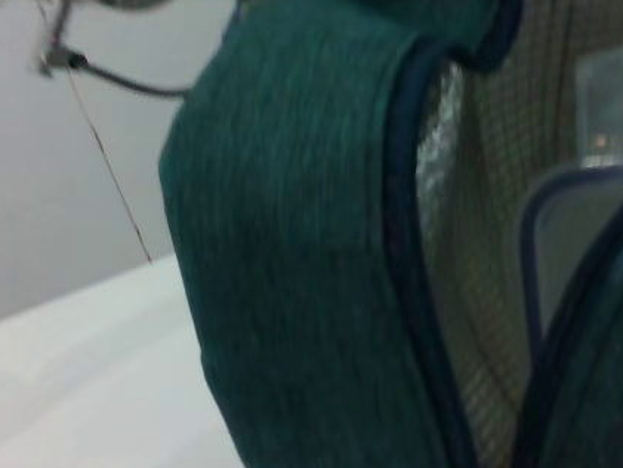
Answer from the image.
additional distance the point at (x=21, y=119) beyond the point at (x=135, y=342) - 0.8 m
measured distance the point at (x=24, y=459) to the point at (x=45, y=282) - 1.1 m
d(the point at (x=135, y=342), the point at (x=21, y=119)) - 0.9 m
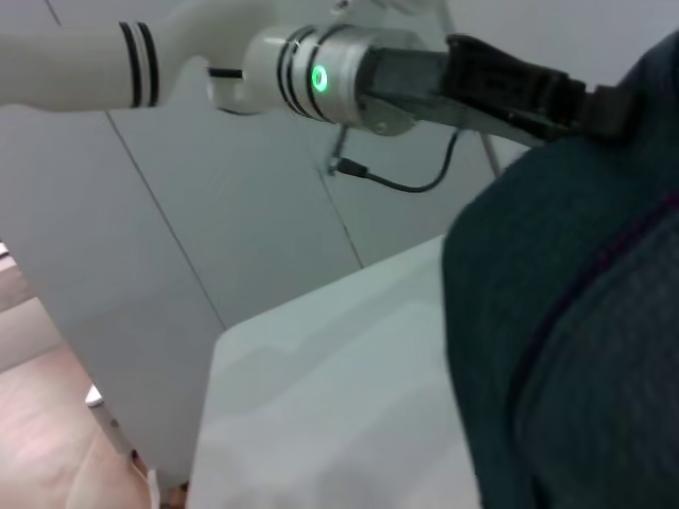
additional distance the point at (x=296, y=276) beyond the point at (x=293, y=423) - 1.1 m
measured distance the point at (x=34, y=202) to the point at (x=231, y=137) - 0.5 m
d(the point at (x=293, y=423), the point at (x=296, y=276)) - 1.1 m
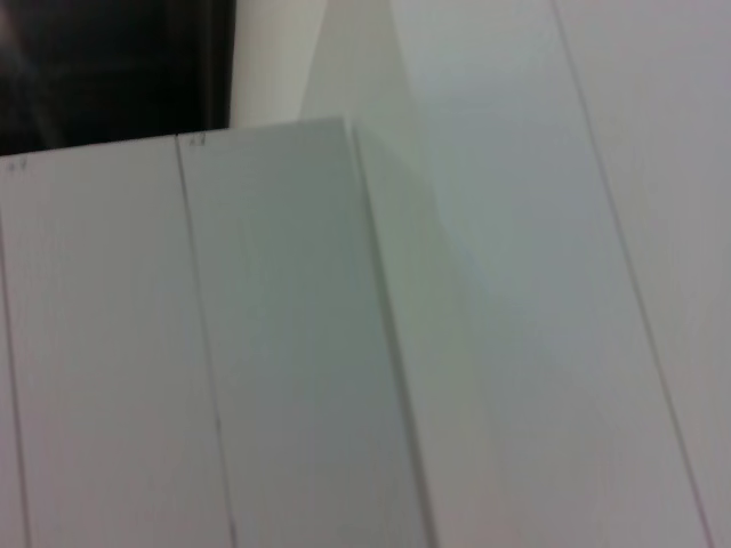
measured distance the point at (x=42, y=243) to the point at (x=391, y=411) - 0.7 m
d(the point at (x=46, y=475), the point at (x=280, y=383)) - 0.4 m
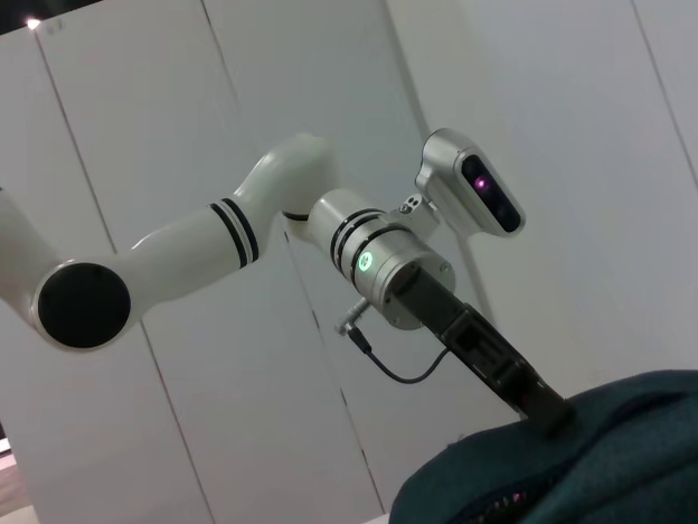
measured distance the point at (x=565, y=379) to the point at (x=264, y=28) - 1.0 m
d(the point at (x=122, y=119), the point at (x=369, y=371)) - 0.8 m
